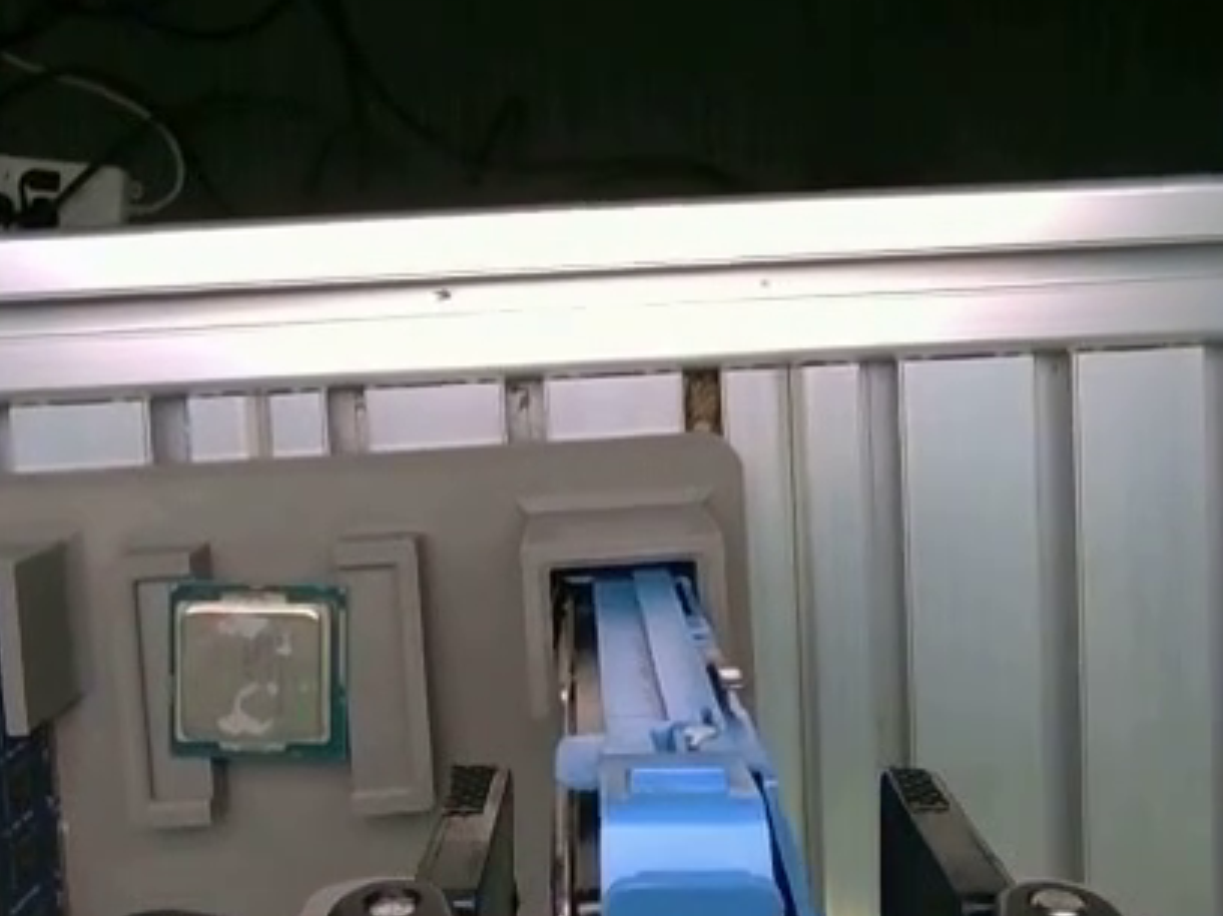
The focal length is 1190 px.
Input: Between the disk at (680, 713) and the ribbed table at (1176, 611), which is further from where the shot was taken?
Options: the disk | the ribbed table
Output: the ribbed table
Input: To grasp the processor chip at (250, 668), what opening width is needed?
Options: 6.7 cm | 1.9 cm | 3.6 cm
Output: 3.6 cm
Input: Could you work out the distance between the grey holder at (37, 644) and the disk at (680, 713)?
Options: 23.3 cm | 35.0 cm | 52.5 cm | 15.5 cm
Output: 15.5 cm
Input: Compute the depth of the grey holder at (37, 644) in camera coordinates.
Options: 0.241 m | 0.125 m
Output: 0.241 m
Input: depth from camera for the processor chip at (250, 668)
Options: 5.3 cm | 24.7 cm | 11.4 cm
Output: 24.7 cm
